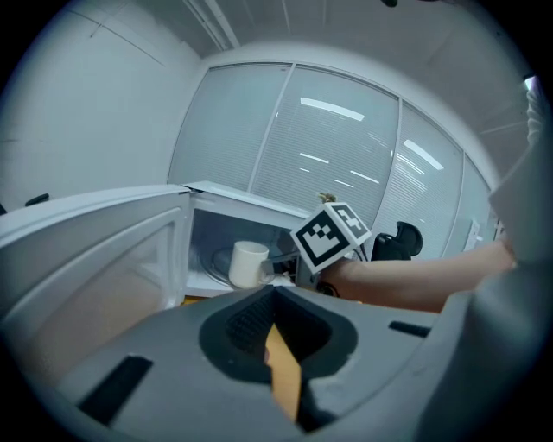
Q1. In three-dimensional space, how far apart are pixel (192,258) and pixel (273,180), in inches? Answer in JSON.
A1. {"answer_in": 34.5}

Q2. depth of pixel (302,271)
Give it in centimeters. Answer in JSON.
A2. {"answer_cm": 16.6}

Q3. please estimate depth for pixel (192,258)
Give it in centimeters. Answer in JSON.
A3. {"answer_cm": 32.2}

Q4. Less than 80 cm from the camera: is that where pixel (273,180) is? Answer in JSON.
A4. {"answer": false}

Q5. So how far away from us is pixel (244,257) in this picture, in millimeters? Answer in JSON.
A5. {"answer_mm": 283}

